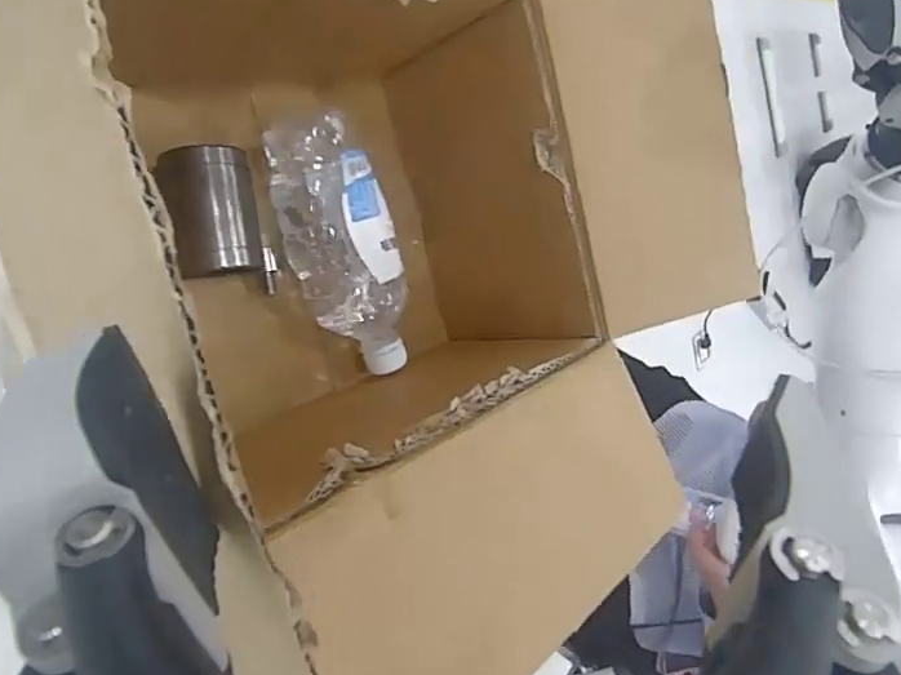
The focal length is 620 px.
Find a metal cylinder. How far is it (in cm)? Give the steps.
Pixel: (205, 185)
Endpoints: (194, 144), (229, 272)
Size in the image = √((229 − 194)² + (272 − 144)²) = 133 px
Actual size ≈ 7.4 cm
Distance from the camera = focal length × actual size / size in the image = 620 × 7.4 / 133 = 34.5 cm
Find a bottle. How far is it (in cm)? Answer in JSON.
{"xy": [344, 256], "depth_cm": 38.0}
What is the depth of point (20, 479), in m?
0.08
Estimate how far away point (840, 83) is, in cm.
342.3
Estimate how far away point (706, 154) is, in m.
0.39
